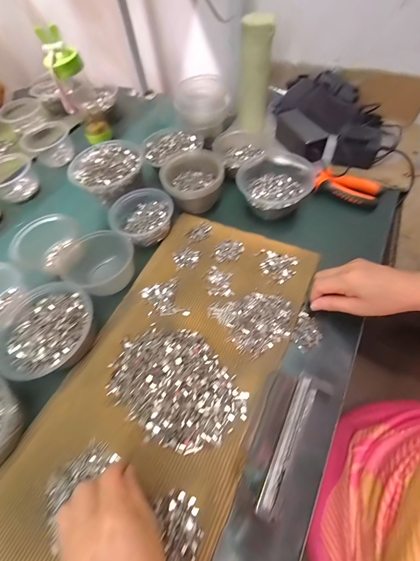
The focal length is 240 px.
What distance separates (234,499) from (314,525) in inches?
5.33

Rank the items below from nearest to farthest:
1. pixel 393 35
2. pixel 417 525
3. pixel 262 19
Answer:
pixel 417 525, pixel 262 19, pixel 393 35

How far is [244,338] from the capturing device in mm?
339

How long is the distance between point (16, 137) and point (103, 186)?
19.19 inches

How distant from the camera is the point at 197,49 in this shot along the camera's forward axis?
2.184ft

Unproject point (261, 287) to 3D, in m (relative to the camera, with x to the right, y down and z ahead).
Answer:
(0.081, 0.011, 0.382)

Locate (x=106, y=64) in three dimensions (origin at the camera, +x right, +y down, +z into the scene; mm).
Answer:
(-361, -753, 847)

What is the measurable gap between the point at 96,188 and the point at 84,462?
41.9 centimetres

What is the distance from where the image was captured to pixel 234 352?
0.340m

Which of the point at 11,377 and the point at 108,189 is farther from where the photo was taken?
the point at 108,189

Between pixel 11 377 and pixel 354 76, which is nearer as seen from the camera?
pixel 11 377

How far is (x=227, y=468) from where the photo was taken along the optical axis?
27.4cm

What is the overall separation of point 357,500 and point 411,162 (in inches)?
22.68

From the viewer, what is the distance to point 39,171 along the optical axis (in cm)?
60.2

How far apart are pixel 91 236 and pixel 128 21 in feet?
2.028

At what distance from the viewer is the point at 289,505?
0.256 m

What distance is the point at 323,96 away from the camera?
52.6 centimetres

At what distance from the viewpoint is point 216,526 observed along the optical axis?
25.2 centimetres

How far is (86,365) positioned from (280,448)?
278mm

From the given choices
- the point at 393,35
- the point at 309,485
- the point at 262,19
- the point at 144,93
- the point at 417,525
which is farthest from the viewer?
the point at 144,93

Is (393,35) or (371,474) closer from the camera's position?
(371,474)

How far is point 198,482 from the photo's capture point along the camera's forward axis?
10.58 inches

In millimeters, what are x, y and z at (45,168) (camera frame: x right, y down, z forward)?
(-411, -279, 606)
